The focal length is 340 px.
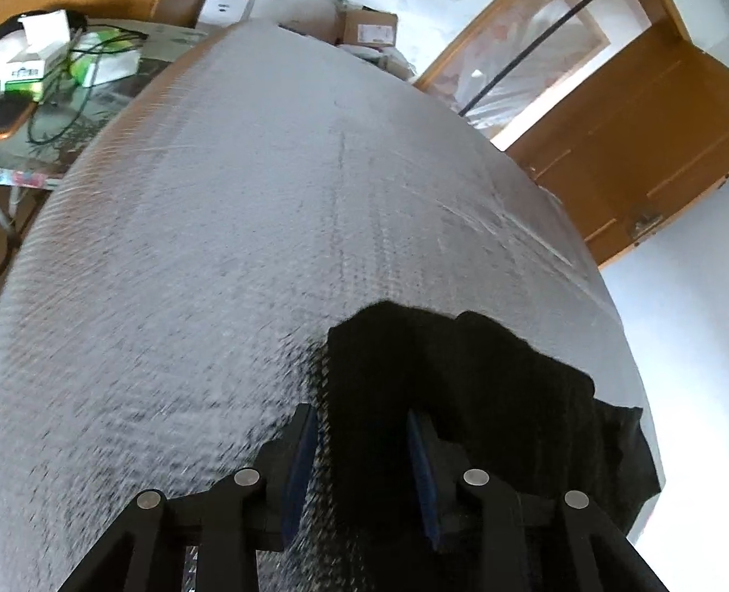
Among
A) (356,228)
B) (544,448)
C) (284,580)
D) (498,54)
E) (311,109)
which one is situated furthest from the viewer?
(498,54)

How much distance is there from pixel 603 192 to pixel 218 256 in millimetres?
1655

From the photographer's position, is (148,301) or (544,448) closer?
(148,301)

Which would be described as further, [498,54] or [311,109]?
[498,54]

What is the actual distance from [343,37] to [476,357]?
1261mm

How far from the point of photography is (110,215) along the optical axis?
11.9 cm

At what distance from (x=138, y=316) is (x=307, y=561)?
0.113 metres

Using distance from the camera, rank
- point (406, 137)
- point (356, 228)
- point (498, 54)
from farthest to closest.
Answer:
point (498, 54)
point (406, 137)
point (356, 228)

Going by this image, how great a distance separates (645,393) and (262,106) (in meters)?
0.771

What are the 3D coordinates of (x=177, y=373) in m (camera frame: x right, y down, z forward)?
(-0.068, 0.027, 0.106)

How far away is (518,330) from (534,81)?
2.003 m

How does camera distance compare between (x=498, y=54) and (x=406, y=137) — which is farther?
(x=498, y=54)

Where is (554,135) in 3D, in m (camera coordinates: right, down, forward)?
(1.076, -0.951, 1.547)

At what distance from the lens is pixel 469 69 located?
1.443 metres

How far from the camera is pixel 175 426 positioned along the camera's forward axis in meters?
0.097

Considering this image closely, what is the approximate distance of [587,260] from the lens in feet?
2.011

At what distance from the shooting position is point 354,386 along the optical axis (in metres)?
0.128

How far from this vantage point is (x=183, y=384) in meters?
0.106

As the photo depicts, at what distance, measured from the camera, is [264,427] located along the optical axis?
114 millimetres

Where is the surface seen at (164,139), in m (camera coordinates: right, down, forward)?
(-0.117, -0.096, 0.158)

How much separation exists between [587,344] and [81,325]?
18.16 inches

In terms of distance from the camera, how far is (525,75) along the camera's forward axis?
1459 mm

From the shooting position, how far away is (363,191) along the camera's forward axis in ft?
0.749
